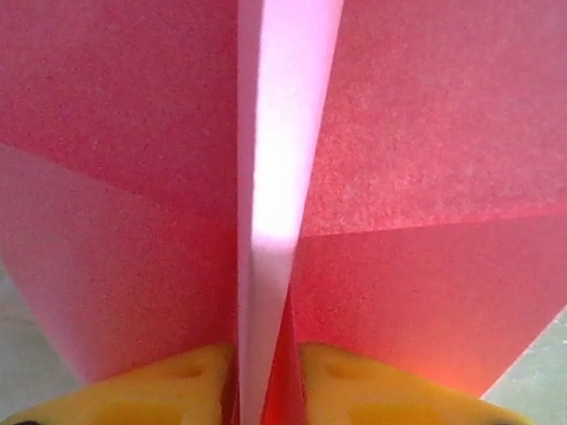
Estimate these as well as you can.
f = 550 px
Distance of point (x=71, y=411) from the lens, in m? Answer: 0.069
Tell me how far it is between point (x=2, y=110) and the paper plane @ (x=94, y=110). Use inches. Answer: 0.6
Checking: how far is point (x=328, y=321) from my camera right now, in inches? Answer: 3.8
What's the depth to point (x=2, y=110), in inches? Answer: 3.3
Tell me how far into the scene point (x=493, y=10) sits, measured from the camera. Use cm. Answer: 9.1
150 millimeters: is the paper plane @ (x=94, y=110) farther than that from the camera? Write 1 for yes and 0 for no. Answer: 0
